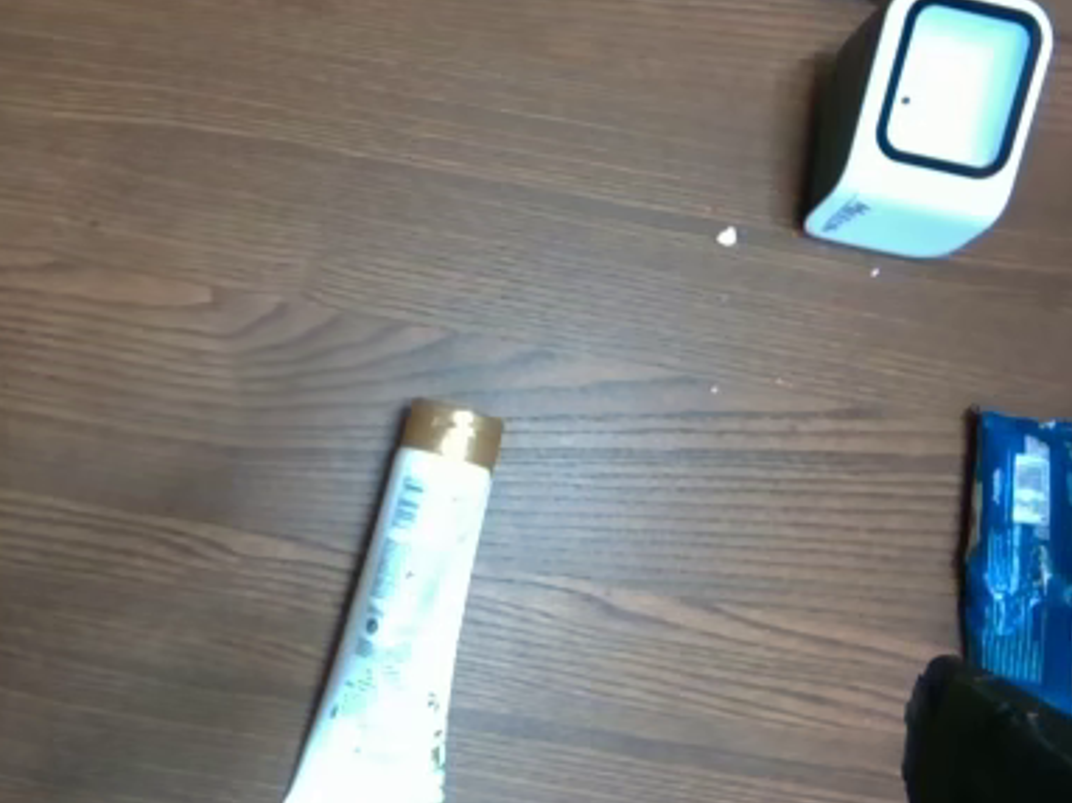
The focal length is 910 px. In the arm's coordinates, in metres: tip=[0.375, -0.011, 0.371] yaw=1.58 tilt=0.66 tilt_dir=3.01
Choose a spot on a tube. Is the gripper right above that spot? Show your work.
Tube: pixel (365, 790)
Going straight down, the gripper lands at: (327, 591)
Error right in the picture ≈ 0.020 m
Error up in the picture ≈ -0.092 m
Picture right, in the arm's axes = (cos(yaw), sin(yaw)) = (cos(1.58), sin(1.58)) = (-0.009, 1.000)
Picture up, in the arm's axes = (-sin(yaw), cos(yaw)) = (-1.000, -0.009)
Move = error right · picture right + error up · picture up = 0.020 · (-0.009, 1.000) + (-0.092) · (-1.000, -0.009) = (0.092, 0.021) m
New position = tip + move = (0.375, -0.011) + (0.092, 0.021) = (0.467, 0.010) m
Length of the move = √(0.092² + 0.021²) = 0.094 m
Lined up (within 0.02 m)? 0.094 ≥ 0.02, so no
